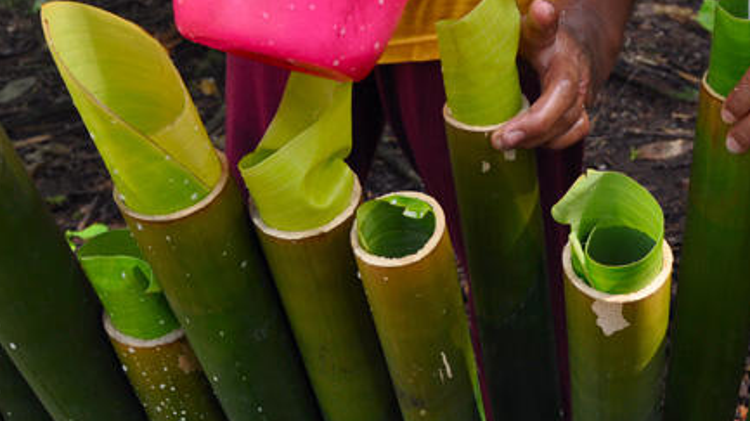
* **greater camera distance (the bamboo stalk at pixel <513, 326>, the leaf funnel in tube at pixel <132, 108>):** the bamboo stalk
